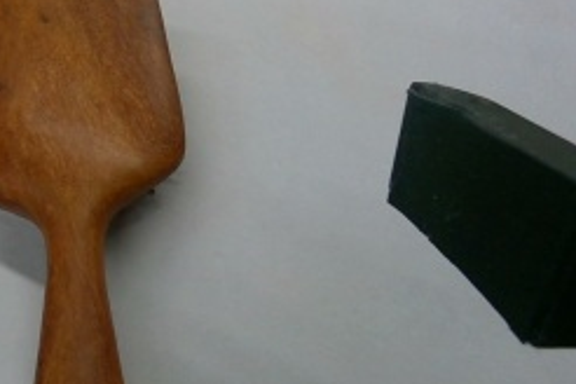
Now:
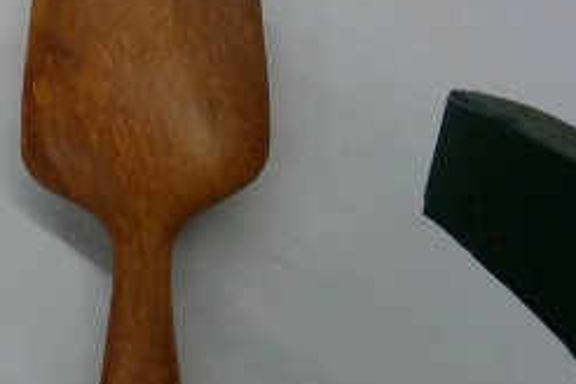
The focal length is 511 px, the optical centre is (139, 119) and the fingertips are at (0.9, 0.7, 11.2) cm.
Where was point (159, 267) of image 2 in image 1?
[89, 246]
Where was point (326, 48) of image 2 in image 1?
[239, 87]
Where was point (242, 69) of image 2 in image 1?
[152, 80]
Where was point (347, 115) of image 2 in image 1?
[265, 134]
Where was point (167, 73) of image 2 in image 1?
[86, 88]
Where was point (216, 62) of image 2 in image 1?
[129, 77]
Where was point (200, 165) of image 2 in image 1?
[120, 153]
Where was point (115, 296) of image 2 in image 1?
[48, 280]
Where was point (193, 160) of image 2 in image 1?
[113, 150]
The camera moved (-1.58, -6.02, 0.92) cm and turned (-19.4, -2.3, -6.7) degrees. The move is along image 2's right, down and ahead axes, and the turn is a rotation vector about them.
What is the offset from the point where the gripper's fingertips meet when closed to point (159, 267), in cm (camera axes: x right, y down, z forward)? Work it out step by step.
In image 1: (89, 246)
Lens distortion: small
With the camera's turn undone = (89, 246) rotated by (19.4, 2.3, 6.7) degrees = (107, 65)
Disparity in y = 65 - 267 = -202 px
Pixels from centre = 65 - 119 = -54 px
Depth = (focal length · move down - pixels from centre · move ahead) / disparity = (511 · (-6.02) - (-54) · 0.92) / (-202) = (-3076.22 - (-49.68)) / (-202) = -3026.54 / (-202) = 15.0 cm
Right of the camera = (x - centre x) · depth / focal length = (159 - 139) · 15.0 / 511 = 0.6 cm
Down from the camera = (y - centre y) · depth / focal length = (267 - 119) · 15.0 / 511 = 4.3 cm
Offset = (right, down, depth) - fingertips = (0.6, 4.3, 15.0) - (0.9, 0.7, 11.2) = (-0.3, 3.6, 3.8) cm
If I closed now, would that point be between the fingertips? no
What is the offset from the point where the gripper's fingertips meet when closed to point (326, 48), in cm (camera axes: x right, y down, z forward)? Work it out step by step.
In image 1: (239, 87)
Lens distortion: small
With the camera's turn undone = (239, 87) rotated by (19.4, 2.3, 6.7) degrees = (284, -84)
Disparity in y = -84 - 48 = -132 px
Pixels from centre = -84 - 119 = -203 px
Depth = (focal length · move down - pixels from centre · move ahead) / disparity = (511 · (-6.02) - (-203) · 0.92) / (-132) = (-3076.22 - (-186.76)) / (-132) = -2889.46 / (-132) = 21.9 cm
Right of the camera = (x - centre x) · depth / focal length = (326 - 139) · 21.9 / 511 = 8.0 cm
Down from the camera = (y - centre y) · depth / focal length = (48 - 119) · 21.9 / 511 = -3.0 cm
Offset = (right, down, depth) - fingertips = (8.0, -3.0, 21.9) - (0.9, 0.7, 11.2) = (7.1, -3.7, 10.7) cm
If I closed now, would that point be between the fingertips? no
